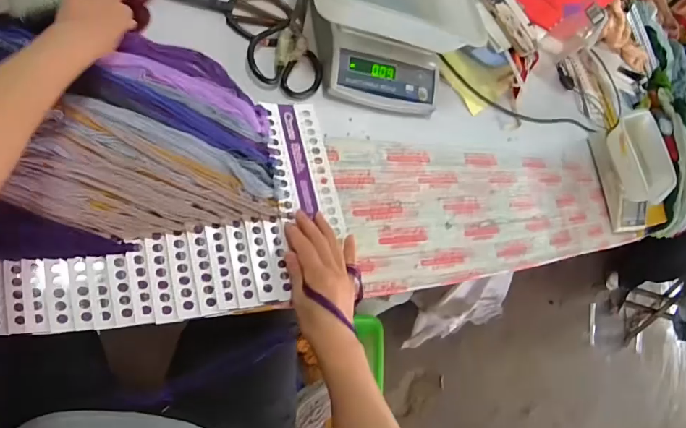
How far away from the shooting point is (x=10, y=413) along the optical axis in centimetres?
38.9

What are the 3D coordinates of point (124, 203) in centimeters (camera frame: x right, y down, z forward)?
(-22.1, -1.0, 41.4)

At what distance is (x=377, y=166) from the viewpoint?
2.014 feet

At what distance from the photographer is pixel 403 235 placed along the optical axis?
60.5cm

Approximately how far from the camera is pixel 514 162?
30.75 inches

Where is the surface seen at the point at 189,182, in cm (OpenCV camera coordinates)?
(-16.1, -3.3, 44.8)

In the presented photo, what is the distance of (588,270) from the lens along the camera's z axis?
2098 mm

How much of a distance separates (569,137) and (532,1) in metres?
0.319

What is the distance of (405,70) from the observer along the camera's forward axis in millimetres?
644

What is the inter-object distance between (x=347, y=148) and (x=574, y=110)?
0.735 m

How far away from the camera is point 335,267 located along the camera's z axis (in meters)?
0.489

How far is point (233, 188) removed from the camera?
18.77 inches

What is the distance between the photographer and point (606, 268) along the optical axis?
7.215 feet

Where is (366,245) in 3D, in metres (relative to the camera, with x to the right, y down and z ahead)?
(0.031, 0.041, 0.574)
